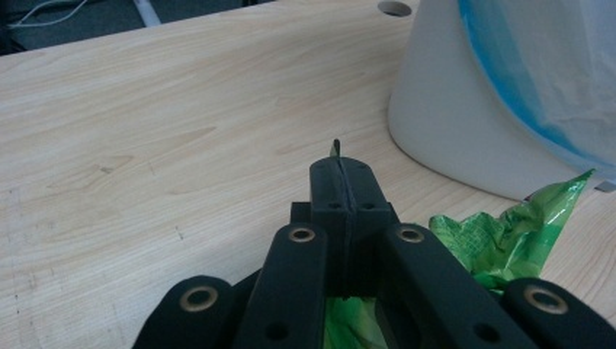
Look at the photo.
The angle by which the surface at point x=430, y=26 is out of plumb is 2°.
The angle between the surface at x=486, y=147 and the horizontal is 85°.
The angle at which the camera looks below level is 53°.
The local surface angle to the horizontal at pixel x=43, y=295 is 0°.
